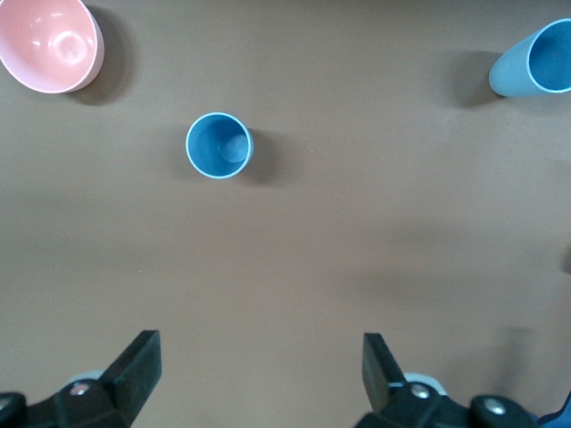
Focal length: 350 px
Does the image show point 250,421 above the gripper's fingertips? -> No.
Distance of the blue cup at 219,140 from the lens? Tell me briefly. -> It's about 51.0 cm away.
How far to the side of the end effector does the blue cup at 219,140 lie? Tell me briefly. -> 8.7 cm left, more or less.
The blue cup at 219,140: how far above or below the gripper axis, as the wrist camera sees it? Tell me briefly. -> 12.9 cm up in the tool frame.
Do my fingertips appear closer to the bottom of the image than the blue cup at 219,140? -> Yes.
